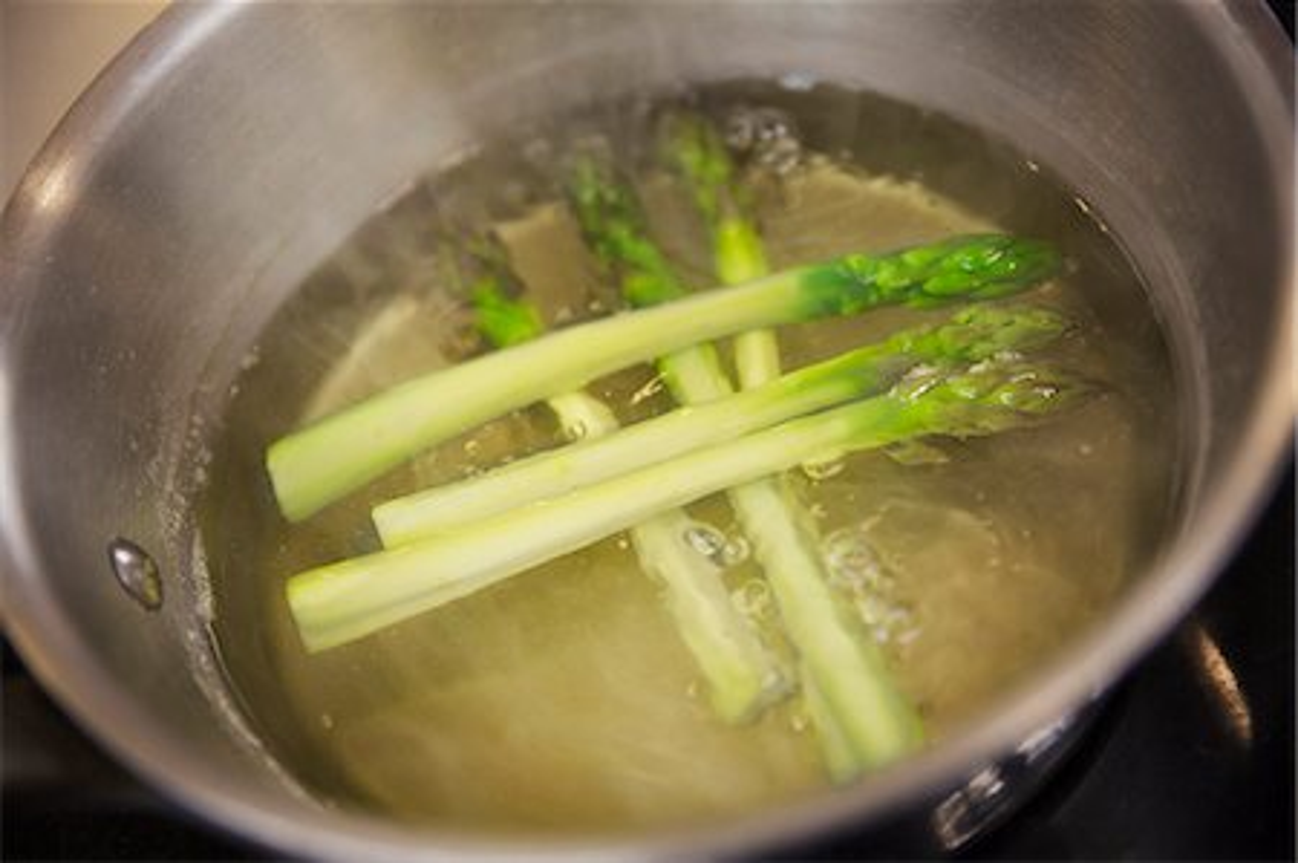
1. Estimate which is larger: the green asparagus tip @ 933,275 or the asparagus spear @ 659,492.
The asparagus spear.
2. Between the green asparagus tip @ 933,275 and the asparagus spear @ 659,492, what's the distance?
About 7.2 cm.
